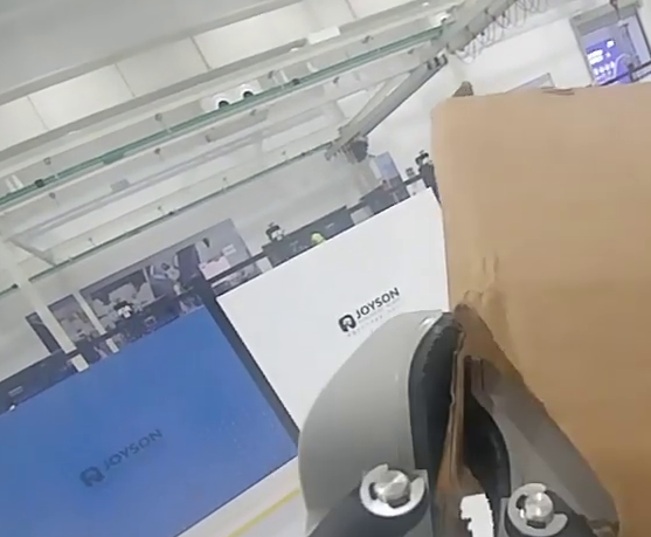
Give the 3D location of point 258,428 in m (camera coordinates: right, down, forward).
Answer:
(-0.372, 0.872, 3.135)

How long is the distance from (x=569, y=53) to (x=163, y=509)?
5637 mm

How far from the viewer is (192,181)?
623.1 cm

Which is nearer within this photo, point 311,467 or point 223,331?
point 311,467

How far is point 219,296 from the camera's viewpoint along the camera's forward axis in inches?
123.01

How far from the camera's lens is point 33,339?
5.456 metres

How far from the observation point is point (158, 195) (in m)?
6.185

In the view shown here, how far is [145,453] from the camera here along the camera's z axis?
2.964 metres

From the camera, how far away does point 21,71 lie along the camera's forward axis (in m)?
5.257

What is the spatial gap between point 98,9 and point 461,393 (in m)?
5.956

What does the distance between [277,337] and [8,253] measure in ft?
11.591

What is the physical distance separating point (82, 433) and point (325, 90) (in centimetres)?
455.1

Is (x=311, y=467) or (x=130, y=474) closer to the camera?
(x=311, y=467)

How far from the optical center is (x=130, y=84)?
5.875 meters

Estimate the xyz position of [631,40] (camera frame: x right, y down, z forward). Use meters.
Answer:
(3.180, -2.455, 5.753)

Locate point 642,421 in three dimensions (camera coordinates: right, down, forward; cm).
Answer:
(5.1, 2.4, 8.1)

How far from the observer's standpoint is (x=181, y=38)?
18.666ft

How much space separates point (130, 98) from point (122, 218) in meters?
1.086

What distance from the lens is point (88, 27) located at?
211.29 inches

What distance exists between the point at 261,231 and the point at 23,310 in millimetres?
2220
